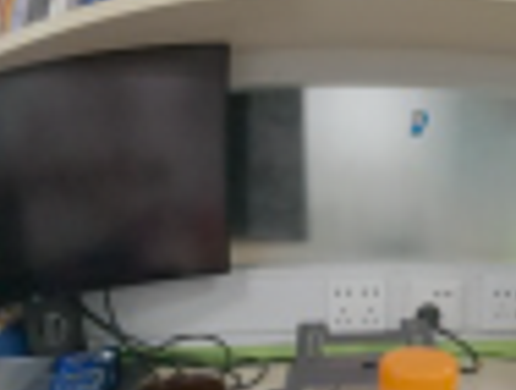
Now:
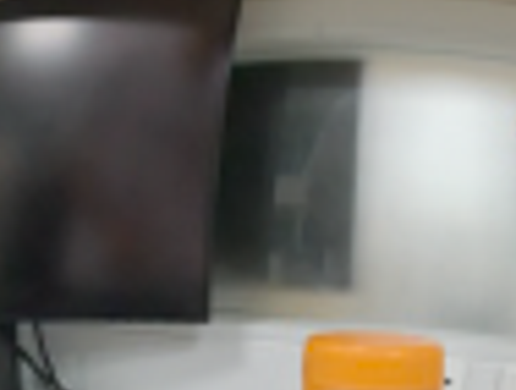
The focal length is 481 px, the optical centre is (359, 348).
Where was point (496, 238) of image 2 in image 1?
[397, 202]
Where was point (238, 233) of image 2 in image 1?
[235, 213]
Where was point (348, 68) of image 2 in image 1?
[296, 100]
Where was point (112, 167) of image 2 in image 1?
[157, 184]
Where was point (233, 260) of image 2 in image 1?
[233, 231]
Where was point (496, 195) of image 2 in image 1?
[396, 175]
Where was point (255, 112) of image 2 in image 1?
[237, 134]
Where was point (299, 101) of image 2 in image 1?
[266, 125]
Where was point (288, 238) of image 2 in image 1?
[268, 214]
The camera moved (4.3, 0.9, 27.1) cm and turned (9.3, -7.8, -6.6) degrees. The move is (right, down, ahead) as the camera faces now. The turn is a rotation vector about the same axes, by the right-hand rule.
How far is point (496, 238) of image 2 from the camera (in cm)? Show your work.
Same point in image 1: (397, 202)
Lens distortion: too large to triangulate
Depth by eye: about 40.6 cm
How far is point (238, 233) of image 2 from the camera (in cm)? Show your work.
Same point in image 1: (235, 213)
Lens distortion: too large to triangulate
Depth by eye: about 42.8 cm
